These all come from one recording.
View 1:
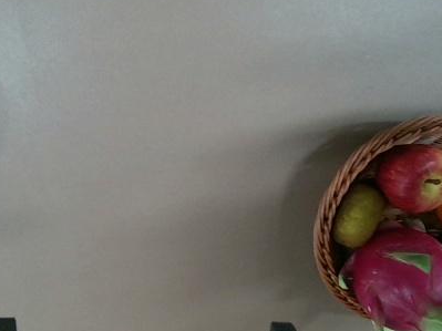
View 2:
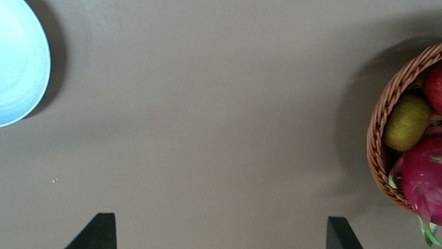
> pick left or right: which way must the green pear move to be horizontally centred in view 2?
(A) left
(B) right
(A)
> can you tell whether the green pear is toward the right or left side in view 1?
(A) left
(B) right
(B)
